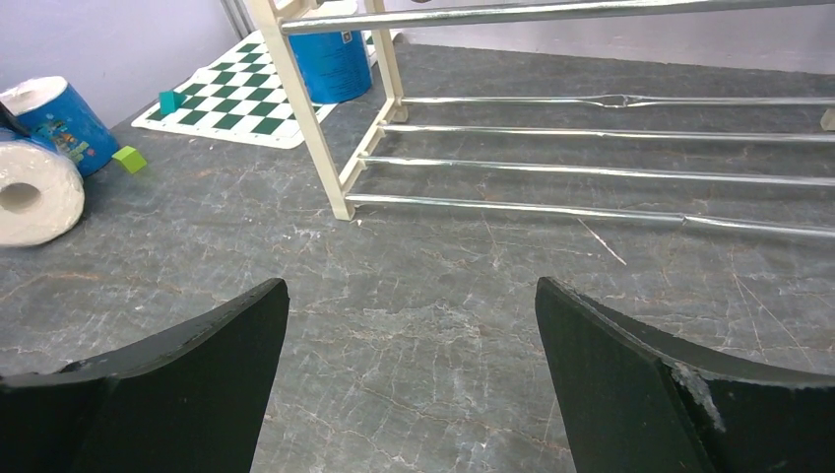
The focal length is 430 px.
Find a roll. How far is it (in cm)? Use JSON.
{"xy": [41, 191], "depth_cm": 45.3}
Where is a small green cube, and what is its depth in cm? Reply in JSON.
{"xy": [129, 157], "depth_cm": 55.0}
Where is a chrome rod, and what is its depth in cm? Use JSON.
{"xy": [802, 181], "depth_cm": 33.6}
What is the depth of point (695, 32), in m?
0.51
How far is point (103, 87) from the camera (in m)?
0.71
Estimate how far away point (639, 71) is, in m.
0.52
